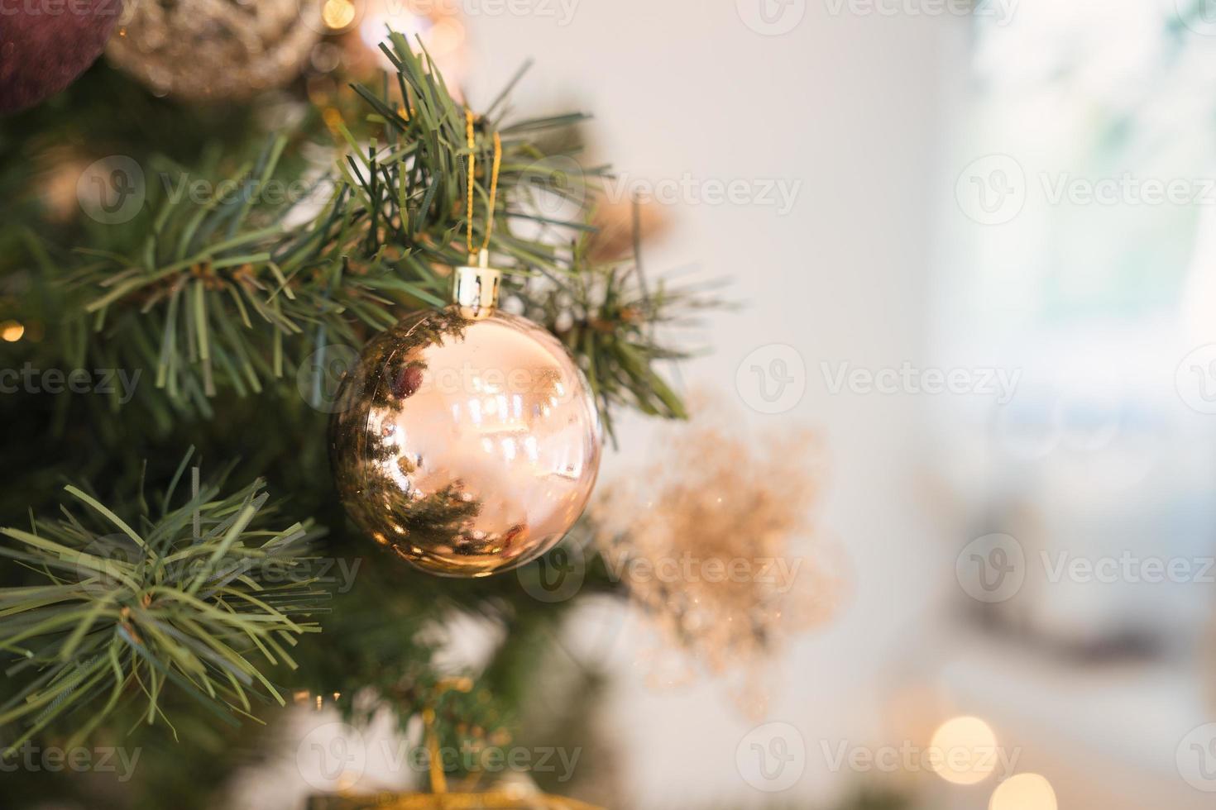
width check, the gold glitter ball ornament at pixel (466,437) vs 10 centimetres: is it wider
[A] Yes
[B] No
B
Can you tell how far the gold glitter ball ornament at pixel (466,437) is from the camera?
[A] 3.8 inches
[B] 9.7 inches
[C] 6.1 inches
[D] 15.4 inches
B
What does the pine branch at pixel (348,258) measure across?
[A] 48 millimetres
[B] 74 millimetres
B
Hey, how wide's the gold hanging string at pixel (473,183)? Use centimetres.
0.7 centimetres.
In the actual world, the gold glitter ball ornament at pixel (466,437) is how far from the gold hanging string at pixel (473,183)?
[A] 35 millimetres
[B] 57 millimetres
B
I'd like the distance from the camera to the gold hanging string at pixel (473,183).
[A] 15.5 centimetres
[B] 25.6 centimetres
B
